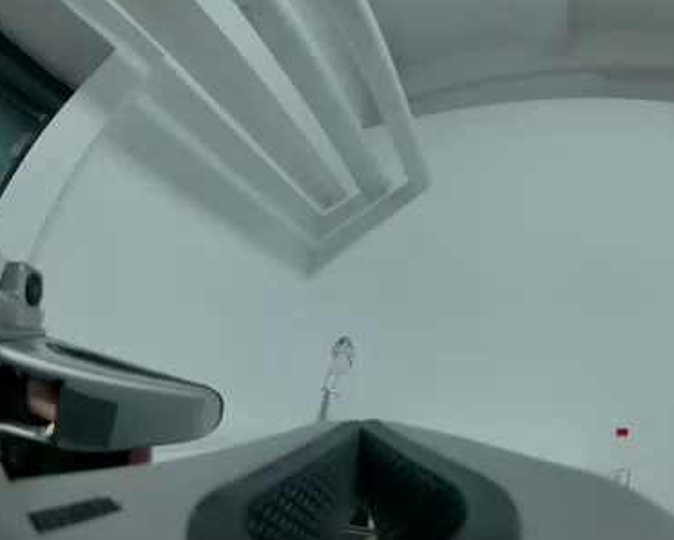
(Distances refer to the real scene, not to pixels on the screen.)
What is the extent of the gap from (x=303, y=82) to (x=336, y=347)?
812 millimetres

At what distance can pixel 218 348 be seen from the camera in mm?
826

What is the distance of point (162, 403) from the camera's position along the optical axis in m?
0.101

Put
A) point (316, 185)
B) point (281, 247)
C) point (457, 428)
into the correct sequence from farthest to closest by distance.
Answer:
point (316, 185) > point (281, 247) > point (457, 428)

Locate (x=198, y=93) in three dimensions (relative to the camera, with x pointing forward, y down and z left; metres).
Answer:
(0.801, -0.604, 0.475)

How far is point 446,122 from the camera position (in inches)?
47.04

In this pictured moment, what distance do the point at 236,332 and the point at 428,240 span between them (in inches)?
30.26

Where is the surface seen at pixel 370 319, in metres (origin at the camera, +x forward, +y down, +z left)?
(0.988, 0.184, -0.123)

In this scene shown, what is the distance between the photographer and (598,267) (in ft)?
2.137

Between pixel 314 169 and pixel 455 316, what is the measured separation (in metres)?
0.849

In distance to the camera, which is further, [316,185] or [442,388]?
[316,185]

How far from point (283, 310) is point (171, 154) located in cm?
68.3

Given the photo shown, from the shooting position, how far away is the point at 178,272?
2.449 ft

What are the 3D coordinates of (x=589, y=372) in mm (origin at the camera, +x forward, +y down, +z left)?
(565, 283, -714)

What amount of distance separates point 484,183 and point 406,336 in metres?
0.666

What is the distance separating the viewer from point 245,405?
88.0 centimetres

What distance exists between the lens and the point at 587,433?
1.649ft

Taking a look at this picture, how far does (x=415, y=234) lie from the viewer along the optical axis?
103.5 centimetres

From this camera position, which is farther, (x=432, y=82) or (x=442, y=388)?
(x=432, y=82)

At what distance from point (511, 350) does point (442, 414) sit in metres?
0.286

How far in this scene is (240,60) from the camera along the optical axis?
77.6cm

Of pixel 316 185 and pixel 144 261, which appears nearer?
pixel 144 261

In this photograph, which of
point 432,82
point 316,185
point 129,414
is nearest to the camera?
point 129,414
